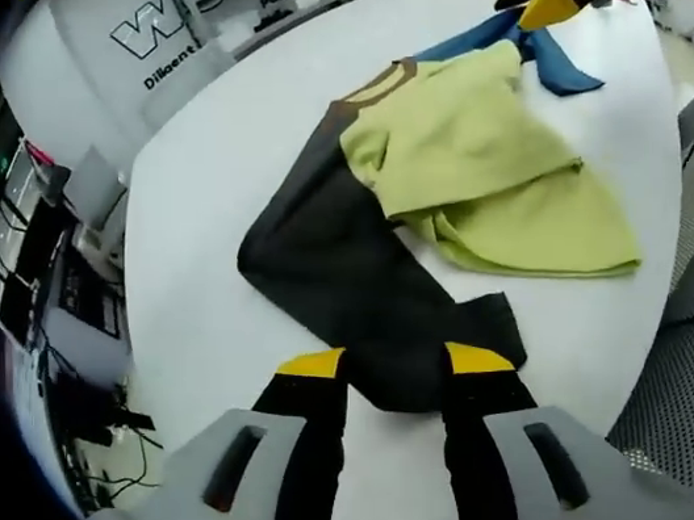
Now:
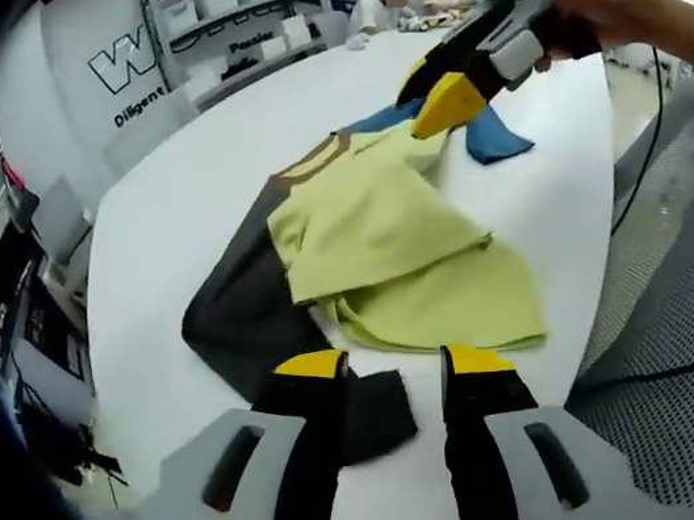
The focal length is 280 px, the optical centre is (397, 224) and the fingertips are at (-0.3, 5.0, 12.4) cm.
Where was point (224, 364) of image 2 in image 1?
[287, 297]
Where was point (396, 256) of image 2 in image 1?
[499, 168]
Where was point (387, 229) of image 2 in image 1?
[486, 139]
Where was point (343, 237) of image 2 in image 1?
[436, 148]
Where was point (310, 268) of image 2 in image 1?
[401, 181]
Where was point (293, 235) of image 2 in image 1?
[370, 153]
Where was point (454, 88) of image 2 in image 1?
out of view
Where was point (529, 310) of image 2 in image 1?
[622, 236]
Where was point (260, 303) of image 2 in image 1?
[337, 223]
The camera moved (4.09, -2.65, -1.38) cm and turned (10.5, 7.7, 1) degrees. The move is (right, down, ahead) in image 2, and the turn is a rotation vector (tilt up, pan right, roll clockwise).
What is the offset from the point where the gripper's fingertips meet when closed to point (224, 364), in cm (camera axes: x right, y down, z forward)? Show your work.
Same point in image 1: (287, 297)
Lens distortion: too large to triangulate
Estimated depth ≈ 16.3 cm
Right of the camera ≈ -13.3 cm
Down from the camera ≈ 10.7 cm
From the fingertips = (right, down, depth) - fingertips = (-13.3, 10.7, 16.3) - (-0.3, 5.0, 12.4) = (-13.0, 5.7, 3.9) cm
Would closing now pinch that exact spot? no
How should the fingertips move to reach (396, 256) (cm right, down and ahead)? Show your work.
Same point in image 1: (499, 168)
Lens distortion: too large to triangulate
Estimated depth ≈ 20.1 cm
Right of the camera = (x - centre x) * depth / focal length = (396 - 397) * 20.1 / 280 = -0.1 cm
Down from the camera = (y - centre y) * depth / focal length = (256 - 224) * 20.1 / 280 = 2.3 cm
From the fingertips = (right, down, depth) - fingertips = (-0.1, 2.3, 20.1) - (-0.3, 5.0, 12.4) = (0.2, -2.7, 7.7) cm
Would closing now pinch that exact spot? no
